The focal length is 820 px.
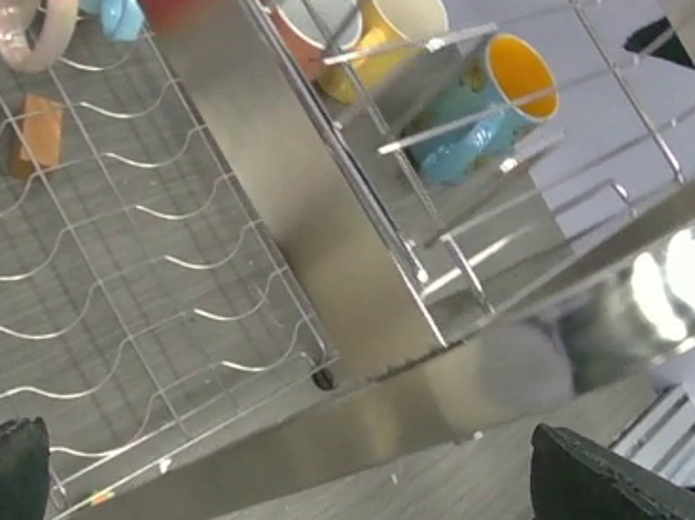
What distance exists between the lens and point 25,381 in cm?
47.9

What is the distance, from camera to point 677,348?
0.524ft

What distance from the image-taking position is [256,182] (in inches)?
7.37

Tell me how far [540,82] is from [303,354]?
0.328 metres

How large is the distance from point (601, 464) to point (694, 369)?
2.683 ft

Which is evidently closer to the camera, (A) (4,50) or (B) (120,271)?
(A) (4,50)

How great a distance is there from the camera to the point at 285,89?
17.5cm

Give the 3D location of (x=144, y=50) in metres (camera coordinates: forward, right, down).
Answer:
(0.640, -0.157, -0.161)

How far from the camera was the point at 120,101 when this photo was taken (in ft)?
1.987

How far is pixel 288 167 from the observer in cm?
18.0

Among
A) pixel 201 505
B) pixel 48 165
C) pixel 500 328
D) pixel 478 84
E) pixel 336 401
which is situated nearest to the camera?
pixel 500 328

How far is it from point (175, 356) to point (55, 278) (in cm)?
9.3

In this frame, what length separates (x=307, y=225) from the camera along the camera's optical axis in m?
0.181

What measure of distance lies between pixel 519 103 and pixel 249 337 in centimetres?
29.9

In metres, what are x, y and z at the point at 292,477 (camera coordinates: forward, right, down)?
(0.223, -0.015, 0.061)

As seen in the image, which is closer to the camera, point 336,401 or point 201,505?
point 336,401

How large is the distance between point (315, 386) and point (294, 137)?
0.443m

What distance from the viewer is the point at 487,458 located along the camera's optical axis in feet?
2.220

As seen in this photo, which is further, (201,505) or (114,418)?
(114,418)

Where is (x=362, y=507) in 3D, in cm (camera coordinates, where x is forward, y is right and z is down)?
(58.5, 1.1, 18.1)

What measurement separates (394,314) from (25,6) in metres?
0.400

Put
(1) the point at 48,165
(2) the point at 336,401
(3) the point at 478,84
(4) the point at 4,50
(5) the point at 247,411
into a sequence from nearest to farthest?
(2) the point at 336,401 < (4) the point at 4,50 < (1) the point at 48,165 < (5) the point at 247,411 < (3) the point at 478,84

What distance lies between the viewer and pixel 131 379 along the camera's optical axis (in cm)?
52.1
